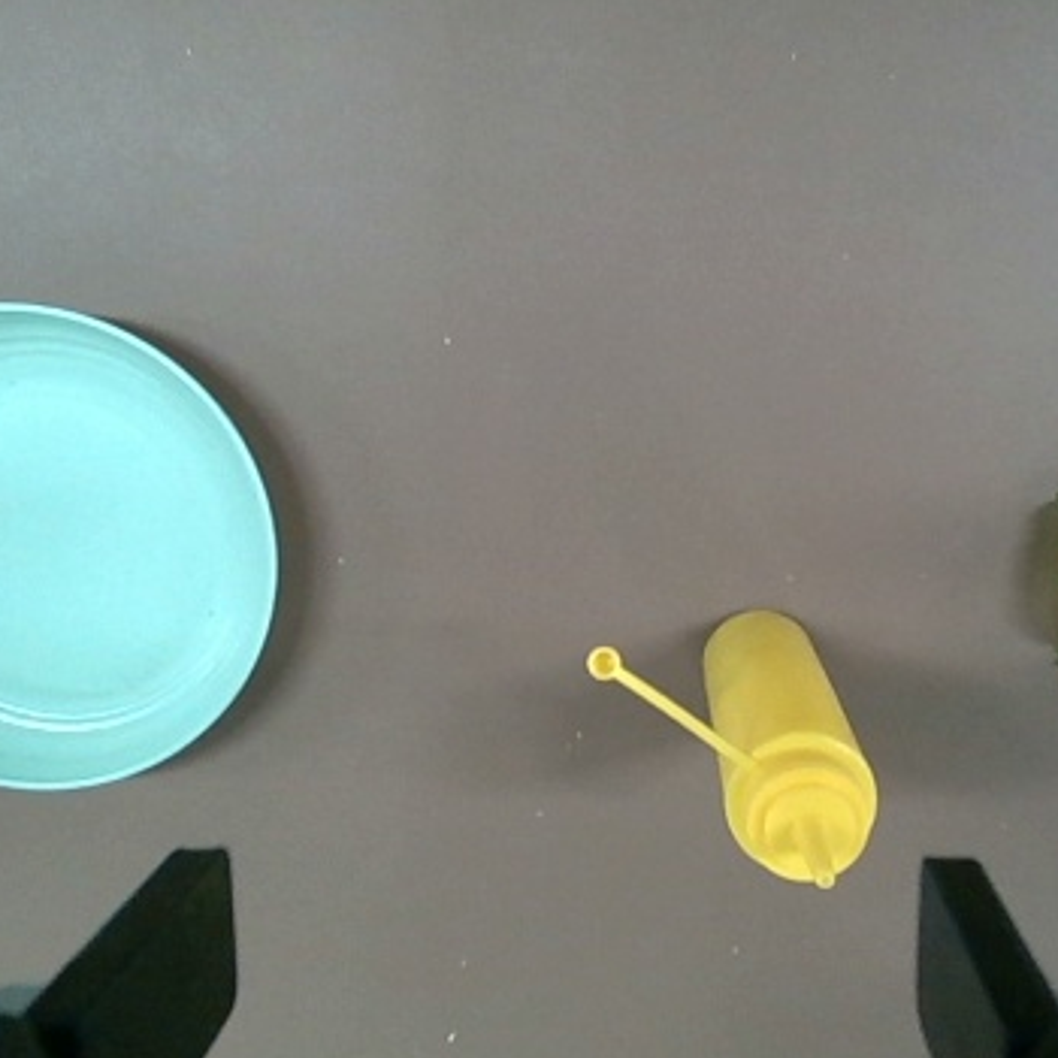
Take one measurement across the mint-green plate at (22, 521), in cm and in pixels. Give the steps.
Physical size ≈ 19.6 cm
Edge pixels: (24, 306), (24, 787)
Size in the image = 787 − 306 = 481 px
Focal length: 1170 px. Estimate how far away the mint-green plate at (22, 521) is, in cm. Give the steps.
Depth = focal length × physical size / size in the image = 1170 × 19.6 / 481 = 47.7 cm
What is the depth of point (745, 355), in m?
0.48
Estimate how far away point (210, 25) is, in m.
0.46
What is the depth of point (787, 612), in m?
0.50
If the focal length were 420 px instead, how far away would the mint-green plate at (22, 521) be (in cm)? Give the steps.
Depth = focal length × physical size / size in the image = 420 × 19.6 / 481 = 17.1 cm
